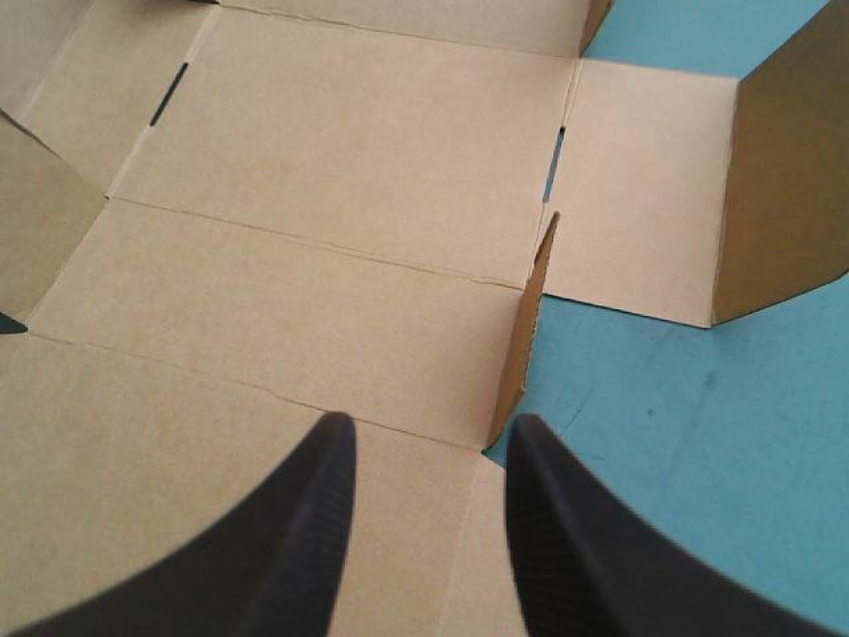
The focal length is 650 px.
[request] How should I move, left or right, to get my gripper in line with the box at pixel (332, 159)?
[a] left [b] right
[reply] [a]
[request] From the tips of the fingers, how far forward along the approach axis is the box at pixel (332, 159)?
[a] 33.3 centimeters [b] 53.7 centimeters
[reply] [a]
